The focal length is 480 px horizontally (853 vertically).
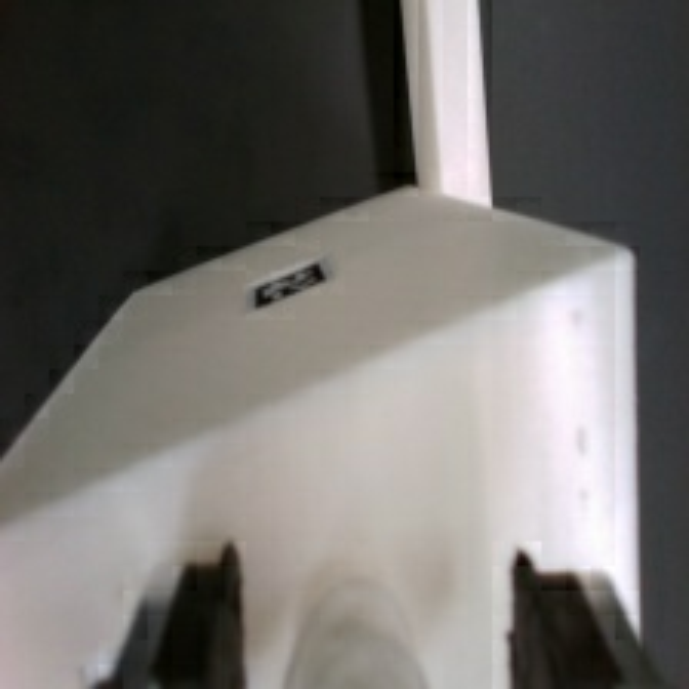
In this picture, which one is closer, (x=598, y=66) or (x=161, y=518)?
(x=161, y=518)

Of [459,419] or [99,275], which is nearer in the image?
[459,419]

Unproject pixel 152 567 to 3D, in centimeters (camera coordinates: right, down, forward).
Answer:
(-3.8, 2.5, 9.4)

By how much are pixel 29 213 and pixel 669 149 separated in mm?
288

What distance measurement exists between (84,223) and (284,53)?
8.9cm

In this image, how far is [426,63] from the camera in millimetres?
188

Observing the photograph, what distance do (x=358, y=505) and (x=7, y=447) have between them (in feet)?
0.57

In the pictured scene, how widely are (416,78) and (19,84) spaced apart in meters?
0.15

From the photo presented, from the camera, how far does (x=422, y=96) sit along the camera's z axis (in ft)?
0.64

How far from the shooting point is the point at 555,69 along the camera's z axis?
0.734ft

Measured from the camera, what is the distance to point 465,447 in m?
0.10

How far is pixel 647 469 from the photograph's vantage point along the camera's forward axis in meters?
0.26

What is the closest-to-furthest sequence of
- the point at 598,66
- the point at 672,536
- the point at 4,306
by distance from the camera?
the point at 4,306, the point at 598,66, the point at 672,536

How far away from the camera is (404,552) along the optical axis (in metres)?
0.10

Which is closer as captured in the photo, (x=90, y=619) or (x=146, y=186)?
(x=90, y=619)

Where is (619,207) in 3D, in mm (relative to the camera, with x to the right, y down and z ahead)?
(132, -36, 238)

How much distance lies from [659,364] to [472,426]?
20.3cm

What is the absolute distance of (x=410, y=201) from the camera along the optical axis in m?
0.19

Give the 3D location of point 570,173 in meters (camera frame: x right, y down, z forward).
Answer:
(0.105, -0.044, 0.231)

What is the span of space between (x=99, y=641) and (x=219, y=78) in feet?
0.46

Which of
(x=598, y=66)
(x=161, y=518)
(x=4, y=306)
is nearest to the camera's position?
(x=161, y=518)

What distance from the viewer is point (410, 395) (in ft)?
0.32

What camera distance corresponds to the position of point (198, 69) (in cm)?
19.6
